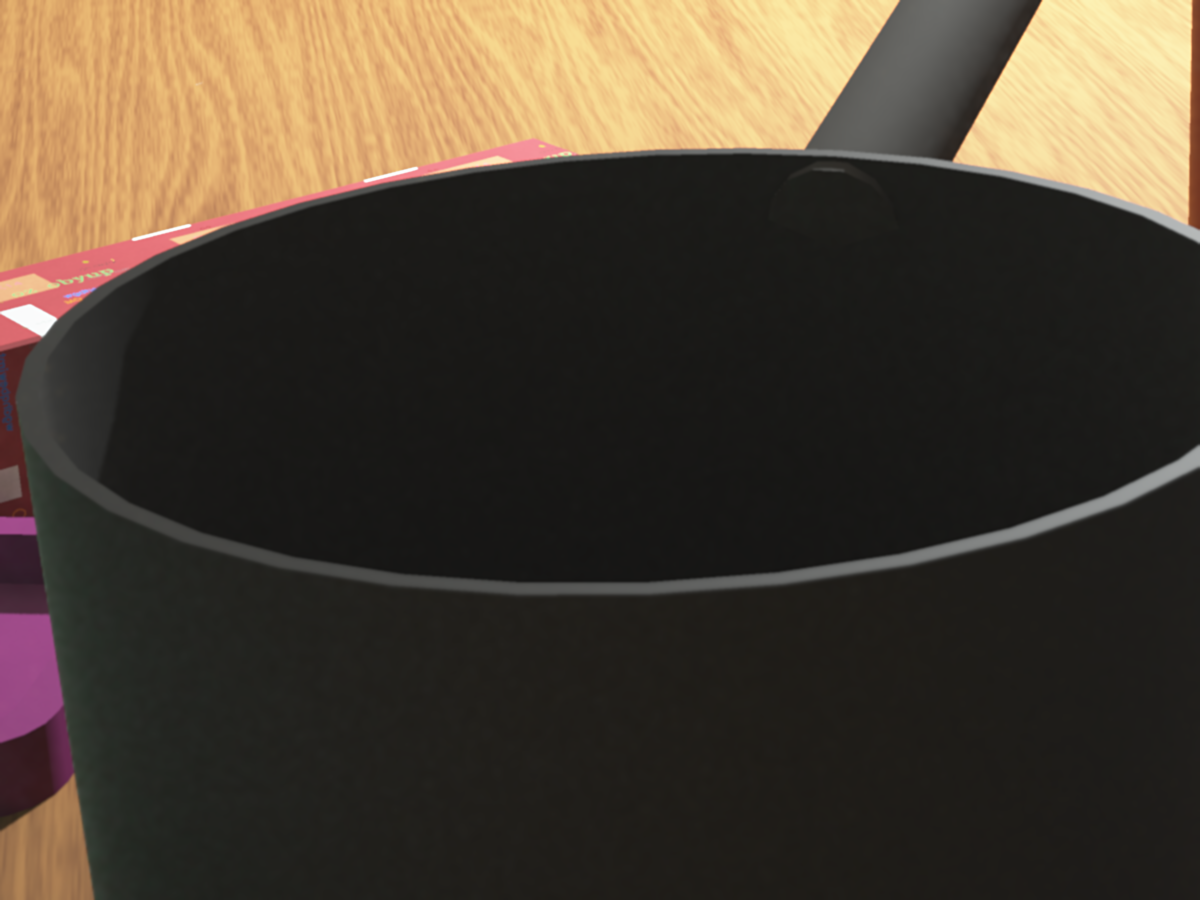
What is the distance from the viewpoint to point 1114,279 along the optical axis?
483 millimetres

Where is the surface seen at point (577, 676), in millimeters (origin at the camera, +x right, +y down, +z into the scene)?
(-3, 25, 366)

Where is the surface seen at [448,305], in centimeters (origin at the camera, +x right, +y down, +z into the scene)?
(-2.4, -2.3, 51.7)

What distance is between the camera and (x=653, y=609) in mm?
362

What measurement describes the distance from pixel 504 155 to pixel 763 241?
0.693ft

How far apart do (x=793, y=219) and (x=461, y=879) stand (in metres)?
0.167

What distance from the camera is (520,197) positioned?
51.5 cm

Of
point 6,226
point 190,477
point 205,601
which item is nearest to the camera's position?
point 205,601

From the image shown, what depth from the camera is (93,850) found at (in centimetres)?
43.6

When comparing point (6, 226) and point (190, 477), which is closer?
point (190, 477)

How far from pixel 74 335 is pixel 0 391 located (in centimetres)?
17.4

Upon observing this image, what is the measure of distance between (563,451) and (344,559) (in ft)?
0.132

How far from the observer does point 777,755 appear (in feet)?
1.214

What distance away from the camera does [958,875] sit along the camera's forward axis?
0.383 meters

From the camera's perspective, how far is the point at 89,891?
0.499m

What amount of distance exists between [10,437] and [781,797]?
0.292 meters

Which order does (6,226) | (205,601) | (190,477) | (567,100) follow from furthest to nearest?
(567,100) → (6,226) → (190,477) → (205,601)

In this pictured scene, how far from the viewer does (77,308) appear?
461 millimetres

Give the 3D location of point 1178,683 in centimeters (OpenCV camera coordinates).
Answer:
(7.0, 2.8, 39.6)

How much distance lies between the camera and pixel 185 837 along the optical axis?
0.403 metres

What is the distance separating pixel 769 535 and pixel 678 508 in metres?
0.016

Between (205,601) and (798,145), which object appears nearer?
(205,601)
